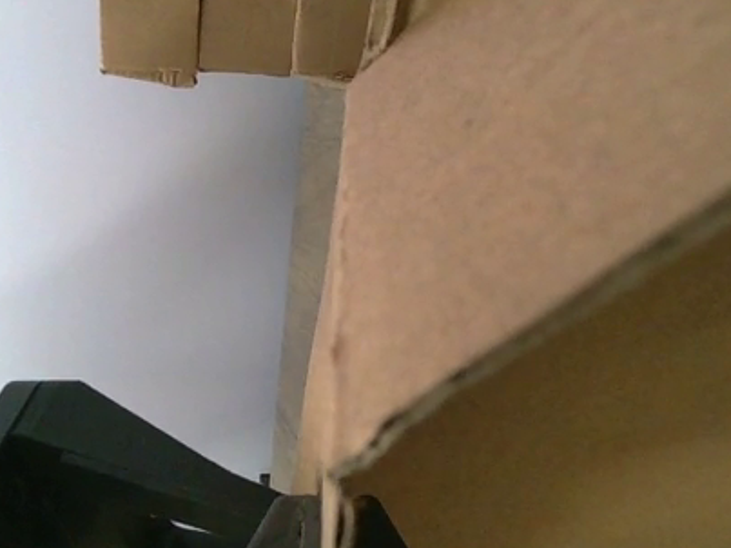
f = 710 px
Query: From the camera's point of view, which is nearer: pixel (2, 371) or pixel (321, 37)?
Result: Pixel (321, 37).
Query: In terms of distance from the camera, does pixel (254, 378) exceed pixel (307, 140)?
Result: Yes.
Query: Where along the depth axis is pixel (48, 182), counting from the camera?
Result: About 599 millimetres.
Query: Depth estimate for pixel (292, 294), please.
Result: About 595 millimetres.
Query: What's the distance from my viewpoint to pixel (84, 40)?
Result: About 588 millimetres.
